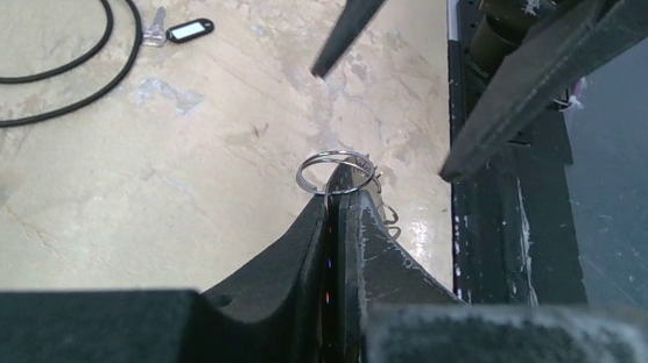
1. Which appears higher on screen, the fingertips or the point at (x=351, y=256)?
the fingertips
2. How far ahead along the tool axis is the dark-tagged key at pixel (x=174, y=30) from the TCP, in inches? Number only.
12.0
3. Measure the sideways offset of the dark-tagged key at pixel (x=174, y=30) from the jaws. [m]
left 0.181
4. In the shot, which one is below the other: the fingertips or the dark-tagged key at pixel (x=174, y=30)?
the fingertips
